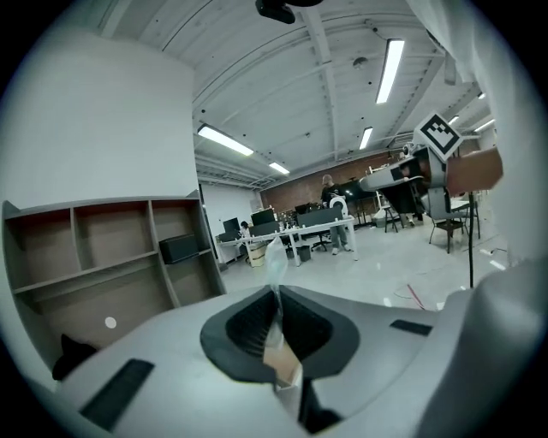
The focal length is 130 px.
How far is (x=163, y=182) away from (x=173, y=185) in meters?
0.06

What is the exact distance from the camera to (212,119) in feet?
5.55

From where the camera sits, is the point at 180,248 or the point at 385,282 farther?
the point at 385,282

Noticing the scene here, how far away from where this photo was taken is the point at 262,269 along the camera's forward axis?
2827mm

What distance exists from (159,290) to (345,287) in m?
1.77

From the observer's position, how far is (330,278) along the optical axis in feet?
5.53

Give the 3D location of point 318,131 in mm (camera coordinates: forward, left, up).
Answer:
(2638, -1128, 2144)

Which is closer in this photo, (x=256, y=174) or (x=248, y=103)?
(x=248, y=103)

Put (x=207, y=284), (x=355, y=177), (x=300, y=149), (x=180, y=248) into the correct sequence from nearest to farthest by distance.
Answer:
(x=180, y=248) → (x=207, y=284) → (x=300, y=149) → (x=355, y=177)

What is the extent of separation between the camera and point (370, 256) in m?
1.87

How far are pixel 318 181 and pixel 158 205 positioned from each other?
15.974 feet

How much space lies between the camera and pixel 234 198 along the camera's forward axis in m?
4.67

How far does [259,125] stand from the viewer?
7.054 ft

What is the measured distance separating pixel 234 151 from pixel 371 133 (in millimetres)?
3910

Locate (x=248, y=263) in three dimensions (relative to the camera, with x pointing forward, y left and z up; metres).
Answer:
(3.547, 0.667, -1.233)

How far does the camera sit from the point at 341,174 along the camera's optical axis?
4400mm

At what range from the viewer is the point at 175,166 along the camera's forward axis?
605 mm

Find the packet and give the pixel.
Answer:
[275, 262]
